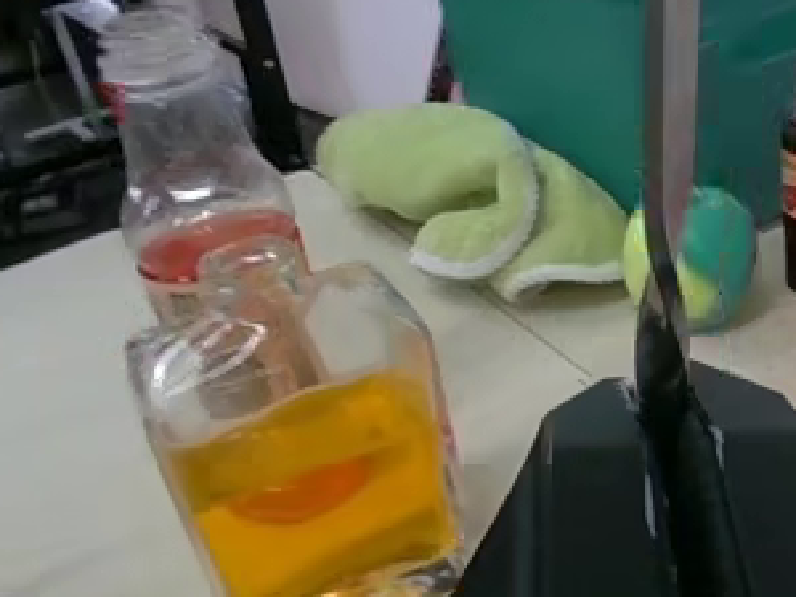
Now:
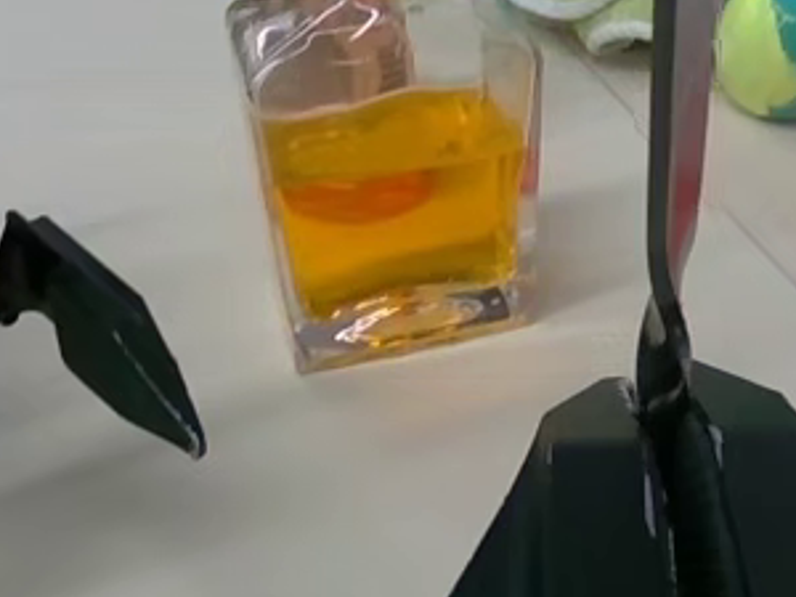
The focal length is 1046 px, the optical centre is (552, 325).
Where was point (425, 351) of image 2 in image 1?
out of view
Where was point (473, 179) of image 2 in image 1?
[402, 457]
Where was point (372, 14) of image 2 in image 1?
[258, 329]
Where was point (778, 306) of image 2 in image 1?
hidden
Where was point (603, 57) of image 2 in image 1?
[522, 303]
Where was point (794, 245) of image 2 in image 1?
hidden
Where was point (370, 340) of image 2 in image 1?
out of view
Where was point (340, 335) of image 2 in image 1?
out of view
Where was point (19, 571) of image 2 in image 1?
out of view
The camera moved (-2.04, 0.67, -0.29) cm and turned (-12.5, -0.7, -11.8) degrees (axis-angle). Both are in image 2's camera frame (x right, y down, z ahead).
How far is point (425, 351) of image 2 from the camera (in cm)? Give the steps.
Same point in image 1: out of view, so can't triangulate
Depth ~ 36.9 cm
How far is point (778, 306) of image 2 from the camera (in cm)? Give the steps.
Same point in image 1: hidden, so can't triangulate
Depth ~ 39.7 cm
